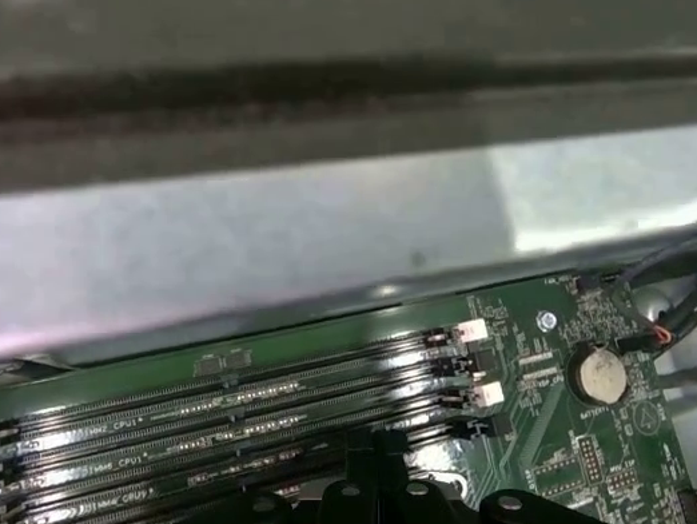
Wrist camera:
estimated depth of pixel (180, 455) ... 15.8 centimetres
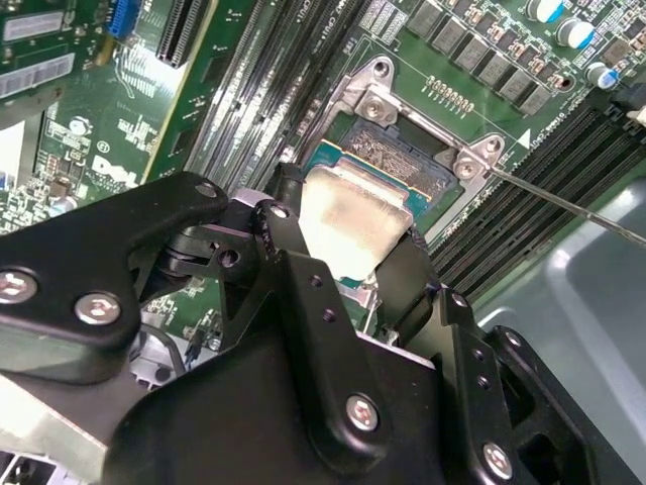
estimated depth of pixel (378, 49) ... 14.4 centimetres
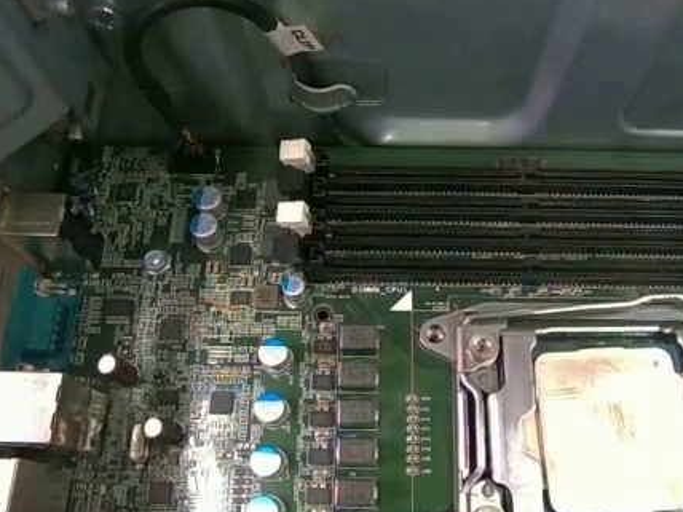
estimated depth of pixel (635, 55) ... 16.7 centimetres
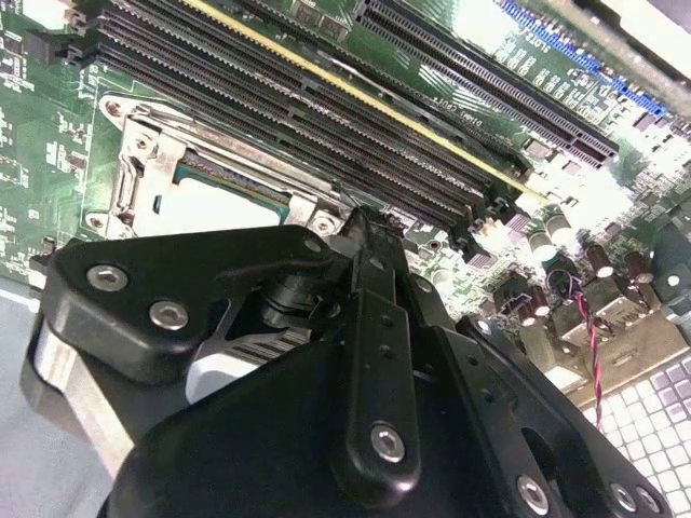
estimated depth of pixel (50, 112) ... 14.8 centimetres
